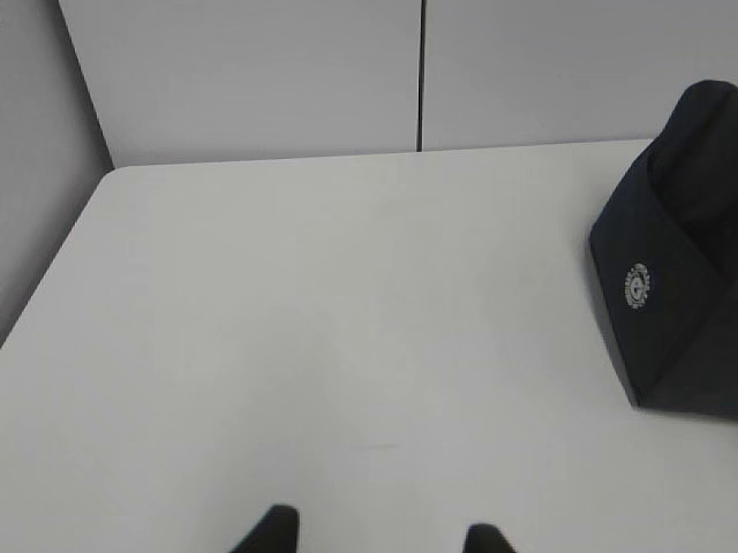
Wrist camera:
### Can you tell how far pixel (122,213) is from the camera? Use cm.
62 cm.

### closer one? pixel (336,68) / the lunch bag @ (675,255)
Pretty sure it's the lunch bag @ (675,255).

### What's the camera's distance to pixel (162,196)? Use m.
Approximately 0.65 m.

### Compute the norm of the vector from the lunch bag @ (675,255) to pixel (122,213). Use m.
Roughly 0.53 m.

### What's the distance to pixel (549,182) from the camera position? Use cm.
Somewhere near 66 cm.

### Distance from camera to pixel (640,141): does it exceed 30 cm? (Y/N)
Y

